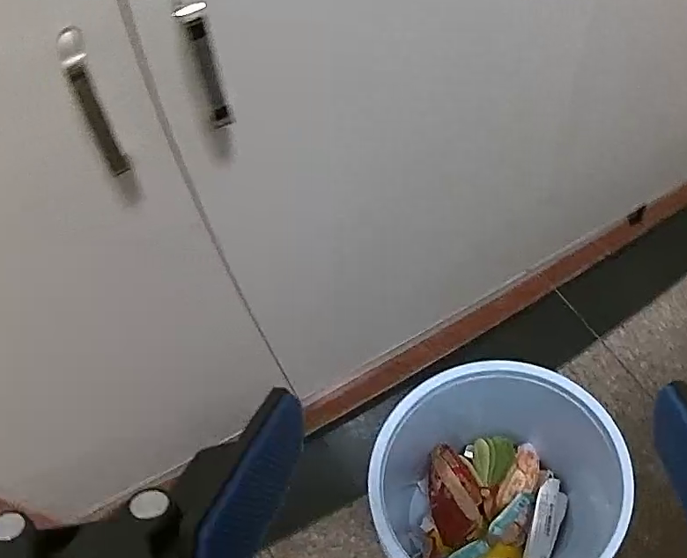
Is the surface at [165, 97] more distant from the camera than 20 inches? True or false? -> False.
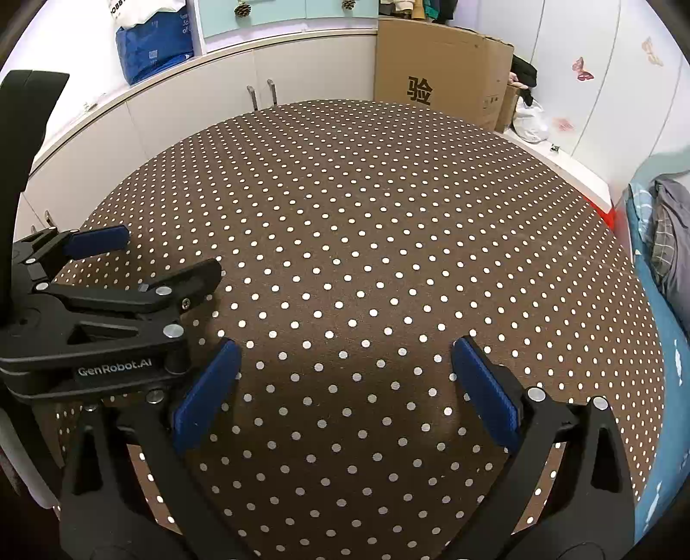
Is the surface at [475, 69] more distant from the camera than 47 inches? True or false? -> False.
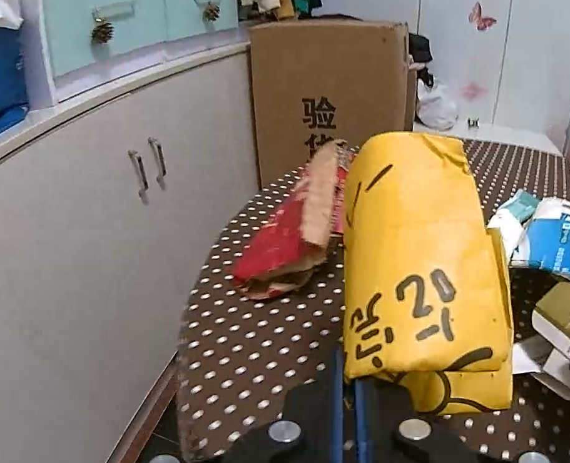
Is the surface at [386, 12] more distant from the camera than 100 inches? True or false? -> False.
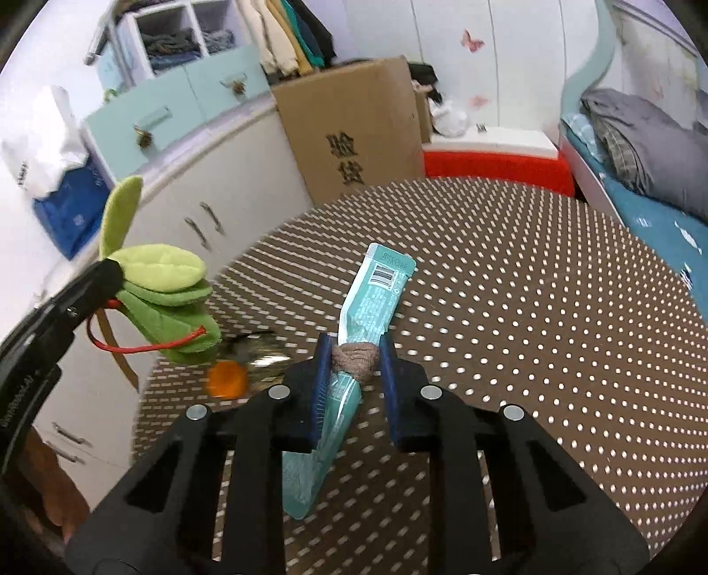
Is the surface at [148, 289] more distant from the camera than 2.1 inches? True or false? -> True.
